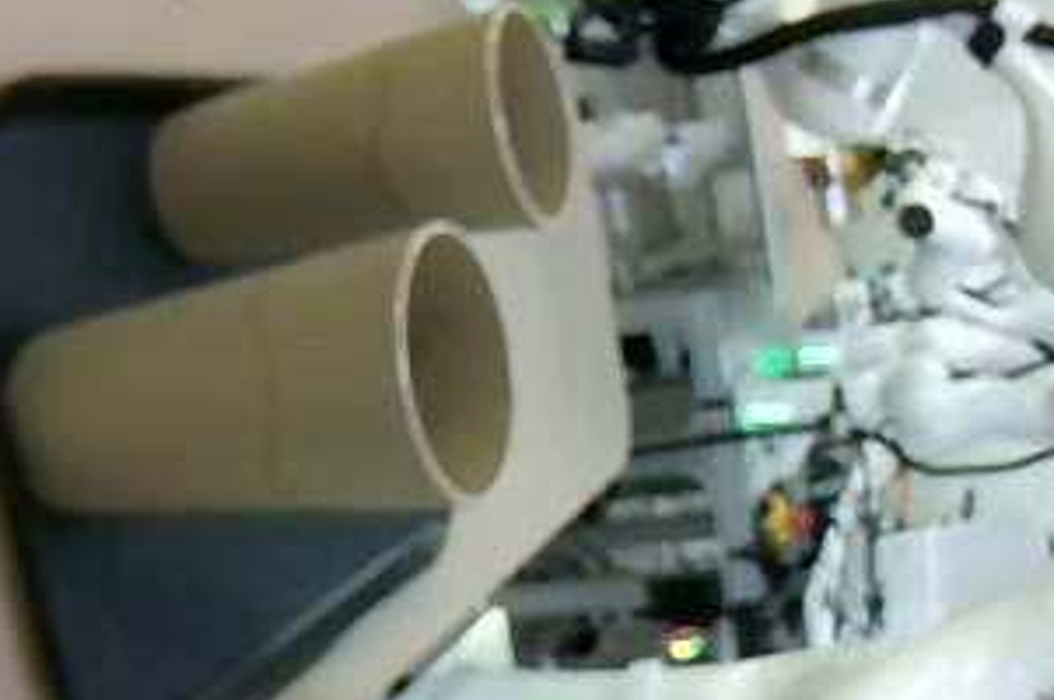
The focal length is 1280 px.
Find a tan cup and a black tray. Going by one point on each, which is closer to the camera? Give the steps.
Tan cup: at (446, 120), depth ~ 43.5 cm
Black tray: at (173, 617), depth ~ 49.5 cm
Depths: 43.5 < 49.5
Answer: tan cup
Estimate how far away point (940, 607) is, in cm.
234.5
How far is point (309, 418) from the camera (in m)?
0.36
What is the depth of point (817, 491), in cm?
248.1
